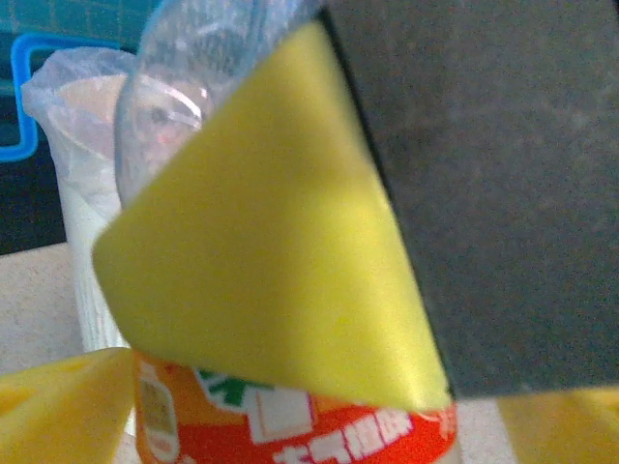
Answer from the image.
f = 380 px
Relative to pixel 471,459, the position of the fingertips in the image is higher.
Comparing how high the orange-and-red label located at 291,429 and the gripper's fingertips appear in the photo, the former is lower.
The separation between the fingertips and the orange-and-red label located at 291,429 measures 3.8 cm.
